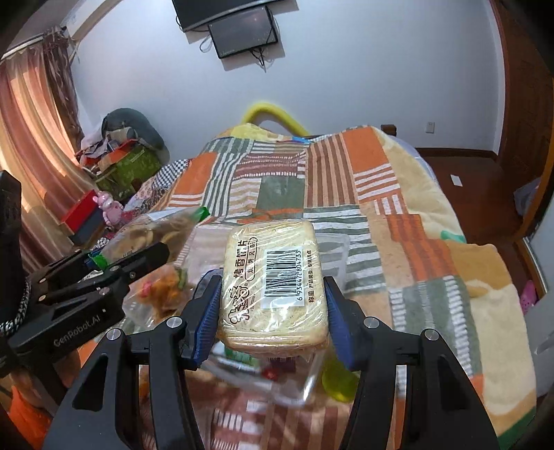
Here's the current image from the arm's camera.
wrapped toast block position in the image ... [273, 280]
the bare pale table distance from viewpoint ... Can't see any bare pale table.
